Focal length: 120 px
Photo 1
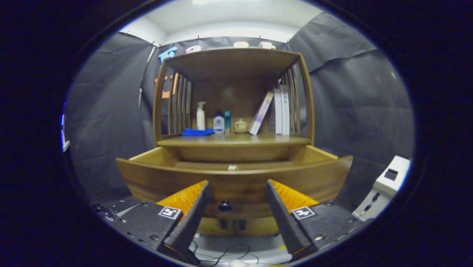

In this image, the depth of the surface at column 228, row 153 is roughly forty-six centimetres.
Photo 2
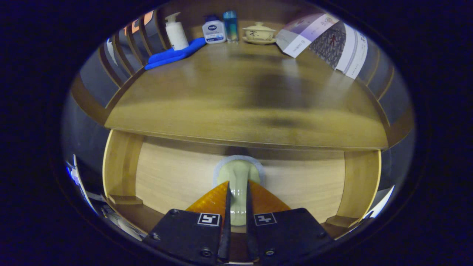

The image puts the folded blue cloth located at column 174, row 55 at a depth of eighteen centimetres.
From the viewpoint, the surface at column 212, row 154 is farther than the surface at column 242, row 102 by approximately eight centimetres.
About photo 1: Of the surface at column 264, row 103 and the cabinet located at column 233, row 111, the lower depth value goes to the surface at column 264, row 103.
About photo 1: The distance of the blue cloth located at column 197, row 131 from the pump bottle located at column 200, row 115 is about eleven centimetres.
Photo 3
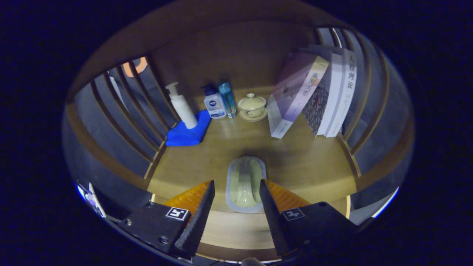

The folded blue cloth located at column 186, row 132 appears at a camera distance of thirty-five centimetres.
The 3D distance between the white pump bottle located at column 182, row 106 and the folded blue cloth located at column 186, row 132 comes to nine centimetres.
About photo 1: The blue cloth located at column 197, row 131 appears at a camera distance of fifty-six centimetres.
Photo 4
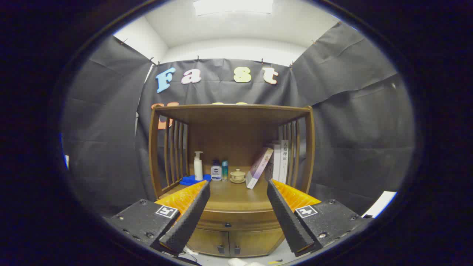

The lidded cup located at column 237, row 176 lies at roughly fifty-nine centimetres from the camera.
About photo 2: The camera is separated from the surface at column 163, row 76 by sixteen centimetres.
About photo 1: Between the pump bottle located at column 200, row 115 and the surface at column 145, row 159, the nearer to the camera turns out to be the surface at column 145, row 159.
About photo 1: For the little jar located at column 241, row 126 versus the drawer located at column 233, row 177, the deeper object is the little jar.
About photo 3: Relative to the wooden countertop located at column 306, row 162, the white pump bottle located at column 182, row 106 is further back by ten centimetres.
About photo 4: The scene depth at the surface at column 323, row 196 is sixty-six centimetres.
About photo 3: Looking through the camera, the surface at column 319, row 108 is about twenty-two centimetres away.
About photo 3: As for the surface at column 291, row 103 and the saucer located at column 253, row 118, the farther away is the saucer located at column 253, row 118.
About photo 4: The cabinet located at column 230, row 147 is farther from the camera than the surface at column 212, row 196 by twenty-five centimetres.
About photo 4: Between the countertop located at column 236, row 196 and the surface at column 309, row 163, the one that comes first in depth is the surface at column 309, row 163.
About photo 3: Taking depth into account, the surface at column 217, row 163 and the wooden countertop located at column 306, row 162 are twenty centimetres apart.
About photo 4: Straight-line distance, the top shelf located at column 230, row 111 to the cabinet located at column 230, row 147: thirty-four centimetres.
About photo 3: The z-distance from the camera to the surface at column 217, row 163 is twenty-seven centimetres.
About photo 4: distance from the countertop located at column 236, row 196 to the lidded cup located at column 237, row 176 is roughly sixteen centimetres
